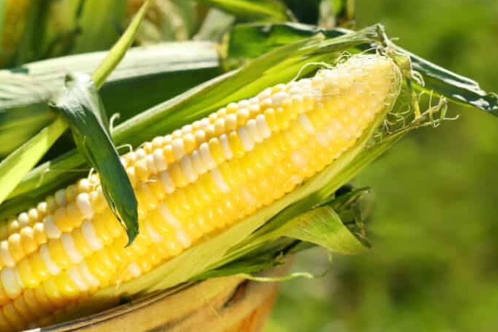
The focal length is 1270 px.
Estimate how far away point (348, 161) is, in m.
0.420
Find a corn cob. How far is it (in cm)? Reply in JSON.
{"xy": [165, 195], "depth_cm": 41.3}
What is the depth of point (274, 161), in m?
0.409
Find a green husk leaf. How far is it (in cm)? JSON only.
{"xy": [197, 106], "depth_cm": 43.4}
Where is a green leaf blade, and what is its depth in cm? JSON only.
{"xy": [99, 149], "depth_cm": 40.3}
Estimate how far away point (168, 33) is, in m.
0.548
